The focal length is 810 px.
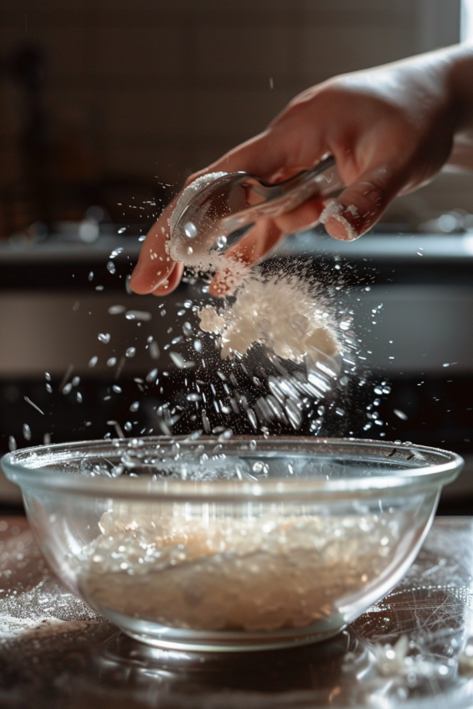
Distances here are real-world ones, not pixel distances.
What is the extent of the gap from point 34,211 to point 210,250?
6.60 ft

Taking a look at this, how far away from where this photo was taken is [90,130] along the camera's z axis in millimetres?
2646

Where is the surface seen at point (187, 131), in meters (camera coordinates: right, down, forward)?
(-0.16, -0.73, 2.66)

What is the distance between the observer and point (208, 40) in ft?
8.67

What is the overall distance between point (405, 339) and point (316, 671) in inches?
56.0

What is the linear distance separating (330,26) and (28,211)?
3.79ft

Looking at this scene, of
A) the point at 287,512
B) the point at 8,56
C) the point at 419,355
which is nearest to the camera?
the point at 287,512

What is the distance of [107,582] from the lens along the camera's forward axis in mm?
453

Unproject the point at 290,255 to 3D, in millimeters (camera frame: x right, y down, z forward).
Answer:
(56, -103, 849)

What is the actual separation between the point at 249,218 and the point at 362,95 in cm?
21

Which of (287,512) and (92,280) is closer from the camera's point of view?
(287,512)

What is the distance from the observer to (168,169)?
104 inches

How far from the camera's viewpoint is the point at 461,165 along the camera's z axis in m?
1.16

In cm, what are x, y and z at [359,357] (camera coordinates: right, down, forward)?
(12, 0, 79)

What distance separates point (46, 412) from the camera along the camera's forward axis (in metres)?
1.88

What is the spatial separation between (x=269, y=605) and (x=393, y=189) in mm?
555

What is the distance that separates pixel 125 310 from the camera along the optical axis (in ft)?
5.68

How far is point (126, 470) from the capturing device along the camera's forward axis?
2.10ft

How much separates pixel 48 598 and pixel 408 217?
7.03 feet

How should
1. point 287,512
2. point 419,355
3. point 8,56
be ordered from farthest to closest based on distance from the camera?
point 8,56
point 419,355
point 287,512

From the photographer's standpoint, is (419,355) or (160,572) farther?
(419,355)

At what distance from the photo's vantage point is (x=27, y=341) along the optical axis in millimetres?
1813

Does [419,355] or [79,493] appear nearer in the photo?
[79,493]
